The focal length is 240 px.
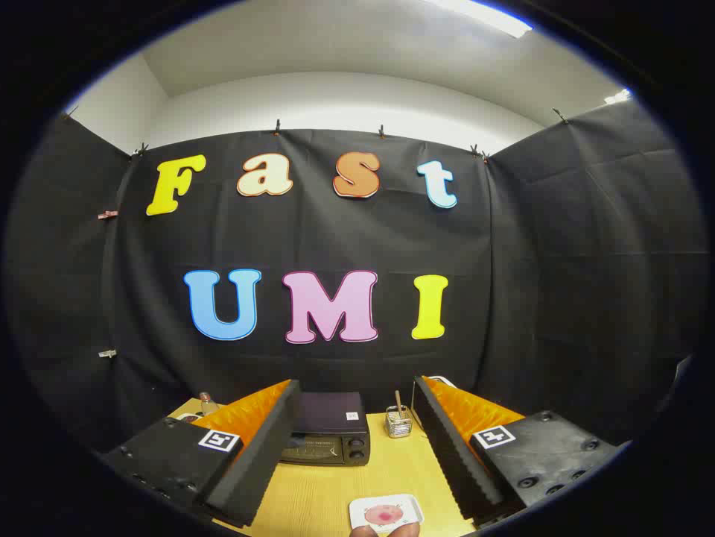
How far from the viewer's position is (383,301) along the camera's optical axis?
89.3 cm

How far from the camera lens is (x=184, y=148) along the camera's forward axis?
2.515 feet

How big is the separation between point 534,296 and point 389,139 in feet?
3.455

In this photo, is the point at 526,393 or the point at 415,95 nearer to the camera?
the point at 526,393

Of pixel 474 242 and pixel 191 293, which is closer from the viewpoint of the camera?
pixel 191 293

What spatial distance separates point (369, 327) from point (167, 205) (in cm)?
104.3

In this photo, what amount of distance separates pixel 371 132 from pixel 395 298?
0.873m

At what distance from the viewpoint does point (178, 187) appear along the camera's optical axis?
2.504 ft

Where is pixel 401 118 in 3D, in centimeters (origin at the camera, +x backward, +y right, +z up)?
(-99.7, 22.4, 89.9)

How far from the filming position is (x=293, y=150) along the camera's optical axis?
866 mm

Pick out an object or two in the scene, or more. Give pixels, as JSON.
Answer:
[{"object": "wooden table", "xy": [324, 500]}]

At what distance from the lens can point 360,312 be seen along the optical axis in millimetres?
874

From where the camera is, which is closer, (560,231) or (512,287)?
(560,231)

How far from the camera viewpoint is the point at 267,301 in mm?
820

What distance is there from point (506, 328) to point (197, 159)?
1.664 m

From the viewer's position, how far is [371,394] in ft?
2.823

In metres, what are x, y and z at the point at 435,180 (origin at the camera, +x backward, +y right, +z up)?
(-0.971, 0.348, 0.452)

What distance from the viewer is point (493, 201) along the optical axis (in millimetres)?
1026
